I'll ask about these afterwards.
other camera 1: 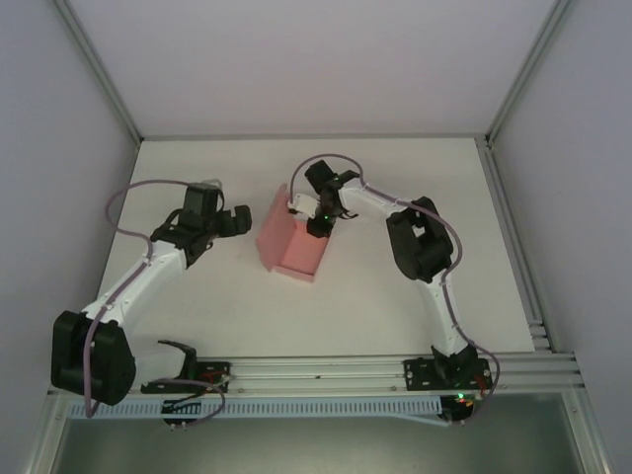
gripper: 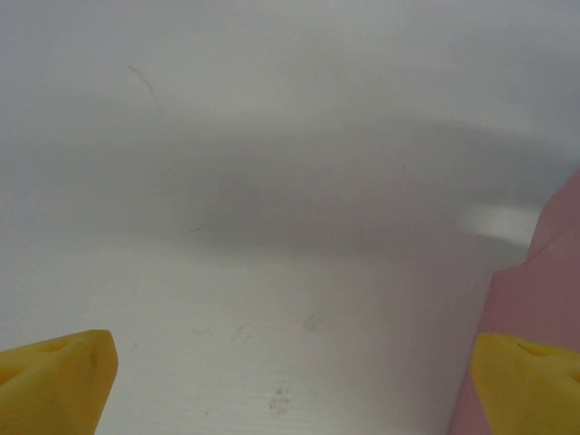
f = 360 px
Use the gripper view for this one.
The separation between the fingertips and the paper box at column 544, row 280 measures 212 millimeters.
